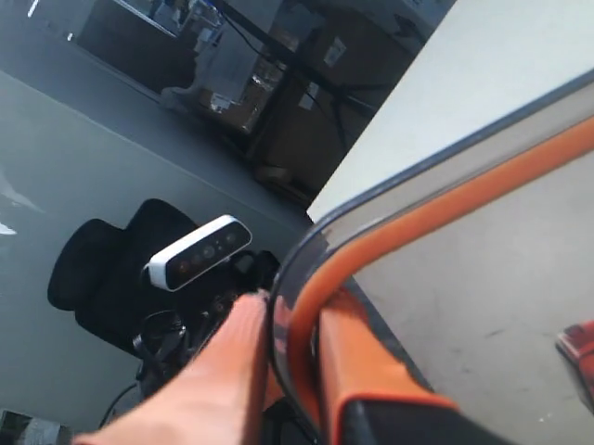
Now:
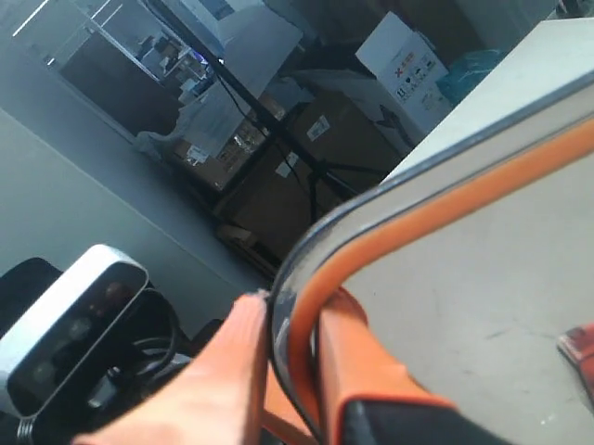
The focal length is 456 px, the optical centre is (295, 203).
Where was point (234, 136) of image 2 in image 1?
[252, 76]
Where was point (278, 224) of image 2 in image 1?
[310, 156]
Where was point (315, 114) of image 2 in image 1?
[329, 38]
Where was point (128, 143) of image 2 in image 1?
[155, 102]
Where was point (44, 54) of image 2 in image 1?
[61, 29]
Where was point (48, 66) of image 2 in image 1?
[69, 41]
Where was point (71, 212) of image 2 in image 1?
[116, 175]
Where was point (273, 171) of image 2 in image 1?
[296, 105]
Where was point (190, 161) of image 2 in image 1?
[215, 109]
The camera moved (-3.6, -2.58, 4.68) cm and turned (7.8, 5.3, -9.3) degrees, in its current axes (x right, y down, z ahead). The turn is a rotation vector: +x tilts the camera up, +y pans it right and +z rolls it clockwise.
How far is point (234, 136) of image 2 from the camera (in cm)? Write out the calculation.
Same point in image 1: (252, 76)
Lens distortion: small
With the camera's turn undone = (252, 76) rotated by (-7.8, -5.3, 9.3) degrees = (227, 131)
Disparity in x = 227 − 234 = -7 px, too small to triangulate
Depth by eye ≈ 189.9 cm
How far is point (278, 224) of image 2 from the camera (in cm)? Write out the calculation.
Same point in image 1: (310, 156)
Lens distortion: small
With the camera's turn undone = (310, 156) rotated by (-7.8, -5.3, 9.3) degrees = (270, 218)
Disparity in x = 270 − 278 = -8 px, too small to triangulate
Depth by eye ≈ 184.2 cm
